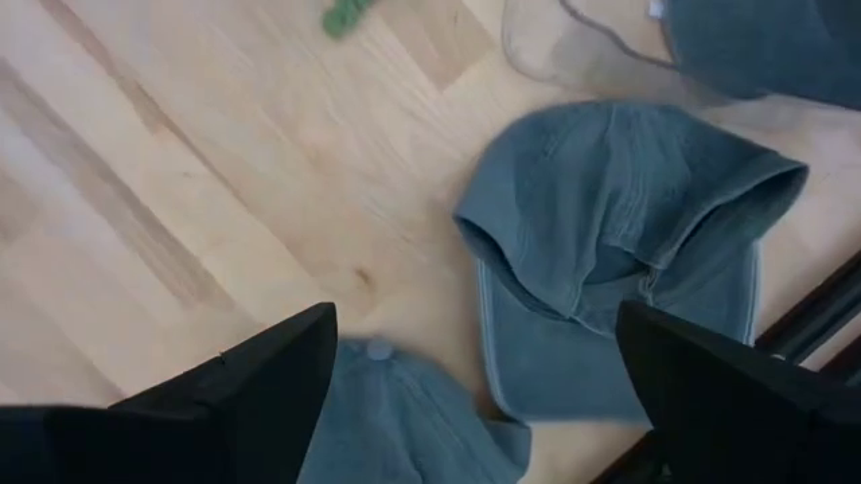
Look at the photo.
If this photo were mirrored left-to-right, would the hat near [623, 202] then appear to the right of the top button near [381, 350]?
Answer: No
Would the hat have to move rightward in the image to sit directly above or below the top button near [381, 350]?
Answer: No
If the image were displayed upside down on a monitor, which of the top button near [381, 350] or the hat would a viewer see further down the screen?
Answer: The hat
